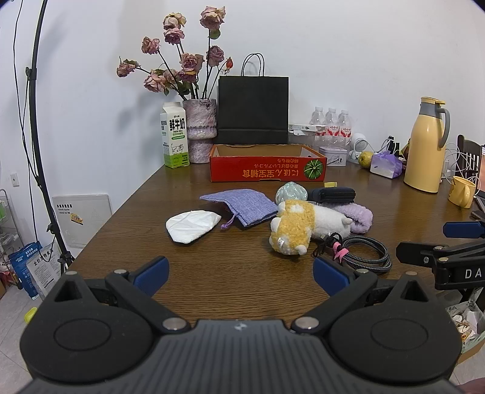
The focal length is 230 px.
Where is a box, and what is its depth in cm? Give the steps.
Location: (233, 163)
Opposite edges: (210, 163), (326, 163)
Size in the image = 326 − 210 = 116 px
Physical size ≈ 32.5 cm
Depth = focal length × physical size / size in the image = 230 × 32.5 / 116 = 64.4 cm
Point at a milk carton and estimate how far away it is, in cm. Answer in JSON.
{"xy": [172, 116], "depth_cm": 71.5}
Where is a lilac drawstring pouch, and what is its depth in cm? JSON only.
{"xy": [251, 207], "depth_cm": 39.8}
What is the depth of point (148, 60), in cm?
76.1
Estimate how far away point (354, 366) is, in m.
0.038
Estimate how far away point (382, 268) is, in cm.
25.3
